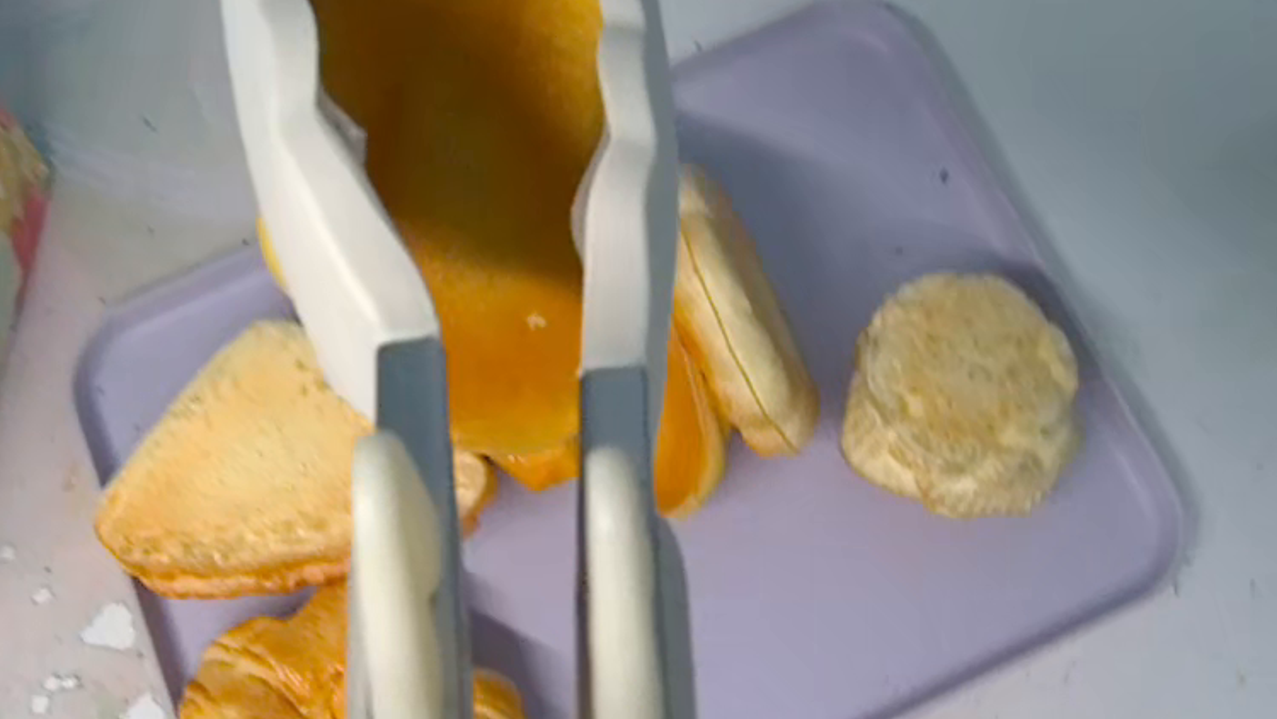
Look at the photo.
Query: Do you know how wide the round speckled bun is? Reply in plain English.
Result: The round speckled bun is approximately 8.2 cm in width.
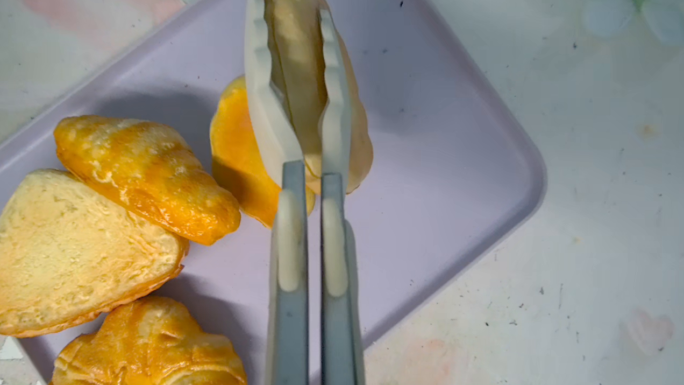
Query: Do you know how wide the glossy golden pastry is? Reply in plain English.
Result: The glossy golden pastry is approximately 5.4 cm in width.
